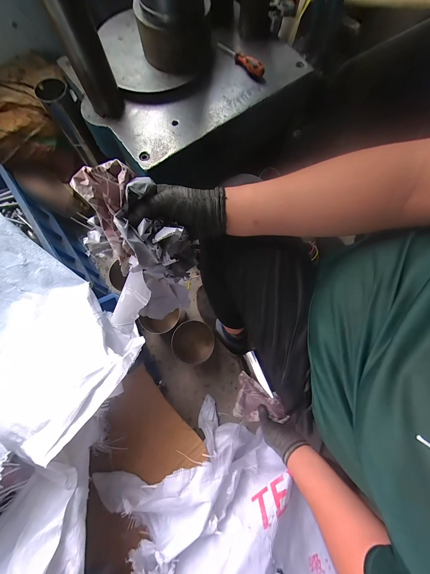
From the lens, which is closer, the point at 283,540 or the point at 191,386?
the point at 283,540

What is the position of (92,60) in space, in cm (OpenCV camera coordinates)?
(-21.9, -40.2, 40.0)

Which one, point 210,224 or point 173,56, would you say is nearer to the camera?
point 210,224

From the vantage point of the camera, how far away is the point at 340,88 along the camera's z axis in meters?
0.715

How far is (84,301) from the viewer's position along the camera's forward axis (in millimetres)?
489

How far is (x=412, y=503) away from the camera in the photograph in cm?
15.8

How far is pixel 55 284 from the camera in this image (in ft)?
1.598

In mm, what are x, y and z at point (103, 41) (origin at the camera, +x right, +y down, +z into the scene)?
(-250, -552, 506)

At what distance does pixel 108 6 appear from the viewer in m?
0.607

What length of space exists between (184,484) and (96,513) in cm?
29.2

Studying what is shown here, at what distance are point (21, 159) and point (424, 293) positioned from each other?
1086 mm

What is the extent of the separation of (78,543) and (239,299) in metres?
0.488

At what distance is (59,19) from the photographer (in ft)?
1.122

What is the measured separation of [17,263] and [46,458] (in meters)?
0.353

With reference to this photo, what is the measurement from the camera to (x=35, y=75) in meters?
0.727

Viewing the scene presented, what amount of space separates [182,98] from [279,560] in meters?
1.046

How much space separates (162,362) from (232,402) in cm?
27.2

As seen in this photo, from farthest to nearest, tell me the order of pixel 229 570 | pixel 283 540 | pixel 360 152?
pixel 283 540 > pixel 229 570 > pixel 360 152

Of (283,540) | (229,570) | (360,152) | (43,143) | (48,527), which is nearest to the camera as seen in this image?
(360,152)

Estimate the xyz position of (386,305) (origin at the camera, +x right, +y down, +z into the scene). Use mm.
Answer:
(199, 21, 261)

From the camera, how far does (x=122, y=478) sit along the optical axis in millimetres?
570

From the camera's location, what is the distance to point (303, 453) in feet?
1.529

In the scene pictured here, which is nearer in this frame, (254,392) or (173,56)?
(173,56)
